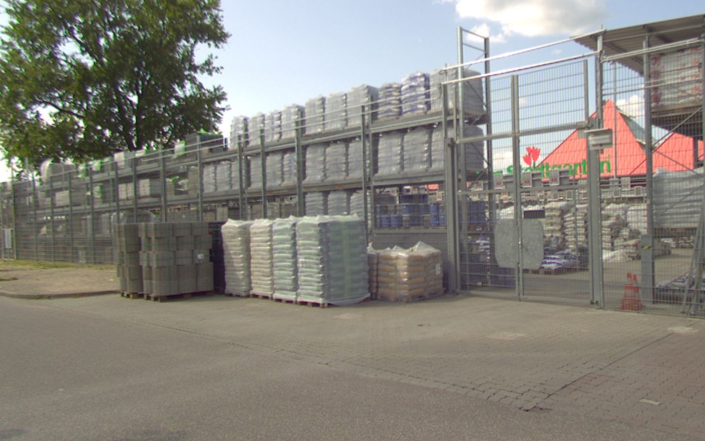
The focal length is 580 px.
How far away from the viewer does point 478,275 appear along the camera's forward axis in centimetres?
1122

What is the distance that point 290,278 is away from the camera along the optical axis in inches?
452

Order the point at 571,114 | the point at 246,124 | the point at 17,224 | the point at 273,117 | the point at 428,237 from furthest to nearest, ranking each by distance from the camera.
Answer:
the point at 17,224
the point at 246,124
the point at 273,117
the point at 428,237
the point at 571,114

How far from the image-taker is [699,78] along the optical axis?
8138mm

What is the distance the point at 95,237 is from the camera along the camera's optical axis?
83.6 feet

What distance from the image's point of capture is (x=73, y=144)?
43.8 metres

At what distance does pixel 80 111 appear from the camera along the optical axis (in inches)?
1710

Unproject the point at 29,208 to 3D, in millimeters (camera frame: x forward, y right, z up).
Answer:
(31844, -16340, 591)

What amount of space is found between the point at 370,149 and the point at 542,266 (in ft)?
16.8

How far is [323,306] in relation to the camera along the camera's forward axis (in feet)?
35.2

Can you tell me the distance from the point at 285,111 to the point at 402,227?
218 inches

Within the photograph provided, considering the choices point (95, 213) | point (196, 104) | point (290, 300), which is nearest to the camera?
point (290, 300)

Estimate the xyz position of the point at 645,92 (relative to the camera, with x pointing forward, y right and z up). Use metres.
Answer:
(9.88, 5.19, 2.21)

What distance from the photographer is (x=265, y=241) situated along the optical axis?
12.3 meters

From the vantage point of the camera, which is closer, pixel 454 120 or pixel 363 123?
pixel 454 120

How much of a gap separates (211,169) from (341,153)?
6.44 metres

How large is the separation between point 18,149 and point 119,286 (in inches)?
1404

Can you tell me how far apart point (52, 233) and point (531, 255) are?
2584cm

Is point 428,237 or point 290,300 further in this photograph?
point 428,237

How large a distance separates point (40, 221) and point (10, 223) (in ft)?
16.3

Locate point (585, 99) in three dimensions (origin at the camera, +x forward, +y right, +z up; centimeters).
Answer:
(948, 393, 199)

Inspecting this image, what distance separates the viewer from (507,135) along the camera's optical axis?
10665 millimetres

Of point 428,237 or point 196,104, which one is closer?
point 428,237
